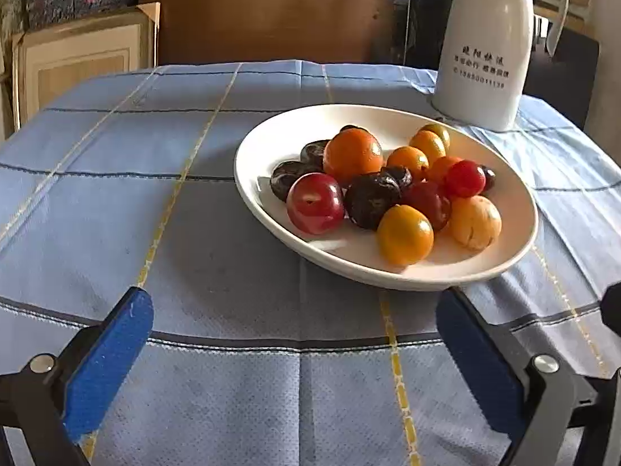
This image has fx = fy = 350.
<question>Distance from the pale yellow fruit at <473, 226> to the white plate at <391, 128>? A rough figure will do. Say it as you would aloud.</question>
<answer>Eighteen centimetres</answer>
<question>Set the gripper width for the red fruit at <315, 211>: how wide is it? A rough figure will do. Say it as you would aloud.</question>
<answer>Four centimetres</answer>
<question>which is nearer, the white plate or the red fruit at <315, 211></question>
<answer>The red fruit</answer>
